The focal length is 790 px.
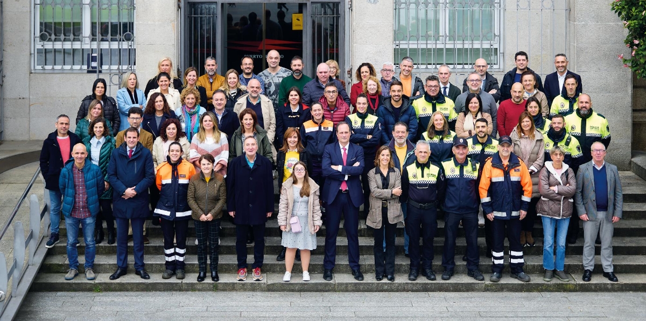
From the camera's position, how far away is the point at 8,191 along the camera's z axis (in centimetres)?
1255

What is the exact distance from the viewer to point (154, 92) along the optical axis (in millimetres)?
11234

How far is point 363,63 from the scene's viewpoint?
12000mm

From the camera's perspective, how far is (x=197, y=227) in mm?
10250

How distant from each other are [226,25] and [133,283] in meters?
6.50

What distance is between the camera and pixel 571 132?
442 inches

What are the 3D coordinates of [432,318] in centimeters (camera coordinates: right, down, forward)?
(130, 187, 941)

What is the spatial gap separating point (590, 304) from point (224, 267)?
187 inches

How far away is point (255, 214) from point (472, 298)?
117 inches

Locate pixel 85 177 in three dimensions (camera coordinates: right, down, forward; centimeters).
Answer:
(-307, 22, 1025)

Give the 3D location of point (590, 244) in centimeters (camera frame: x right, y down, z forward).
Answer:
(354, 111, 1047)

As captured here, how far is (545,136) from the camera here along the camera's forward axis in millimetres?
11047

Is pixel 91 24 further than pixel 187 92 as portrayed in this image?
Yes

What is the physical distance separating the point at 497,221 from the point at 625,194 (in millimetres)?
3246

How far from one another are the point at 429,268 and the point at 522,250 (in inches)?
53.8

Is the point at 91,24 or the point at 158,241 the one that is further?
the point at 91,24

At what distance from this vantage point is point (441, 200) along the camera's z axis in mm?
10523

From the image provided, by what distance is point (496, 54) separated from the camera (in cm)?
1482

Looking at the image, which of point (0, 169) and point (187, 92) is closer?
point (187, 92)

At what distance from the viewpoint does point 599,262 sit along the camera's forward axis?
35.7 ft

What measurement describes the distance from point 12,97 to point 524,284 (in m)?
10.1
